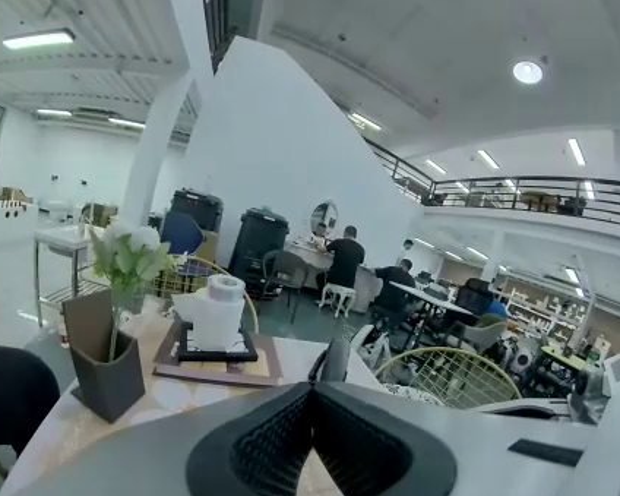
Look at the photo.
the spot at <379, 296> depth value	115.0 inches
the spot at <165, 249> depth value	12.7 inches
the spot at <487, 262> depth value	153.1 inches
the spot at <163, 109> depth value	74.1 inches
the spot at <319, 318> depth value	103.5 inches
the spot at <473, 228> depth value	175.0 inches
